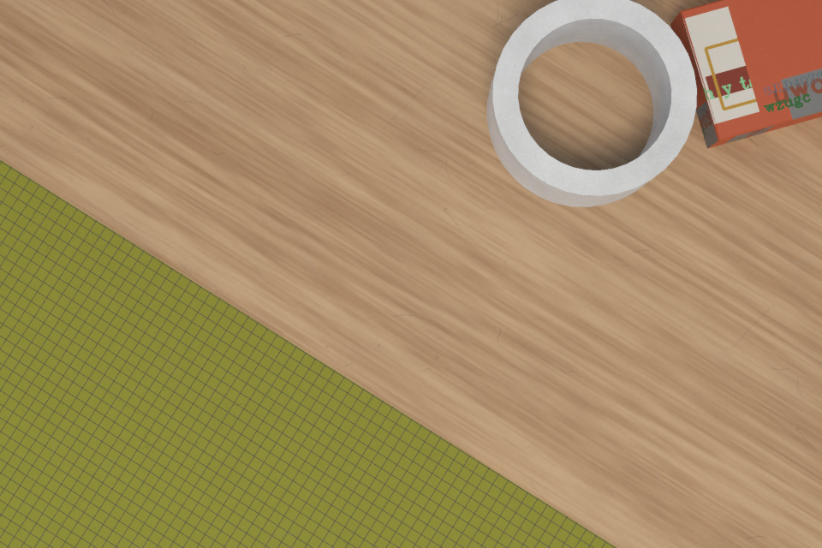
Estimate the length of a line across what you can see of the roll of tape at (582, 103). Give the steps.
Physical size ≈ 10.3 cm
Opposite edges: (487, 103), (696, 103)
Size in pixels = 696 - 487 = 209 px
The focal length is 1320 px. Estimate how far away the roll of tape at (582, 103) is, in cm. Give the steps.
Distance = focal length * physical size / size in pixels = 1320 * 10.3 / 209 = 65.1 cm
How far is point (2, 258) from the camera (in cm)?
139.0
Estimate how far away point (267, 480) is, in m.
1.376
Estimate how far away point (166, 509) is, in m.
1.374
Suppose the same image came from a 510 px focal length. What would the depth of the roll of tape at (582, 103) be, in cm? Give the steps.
Distance = focal length * physical size / size in pixels = 510 * 10.3 / 209 = 25.1 cm
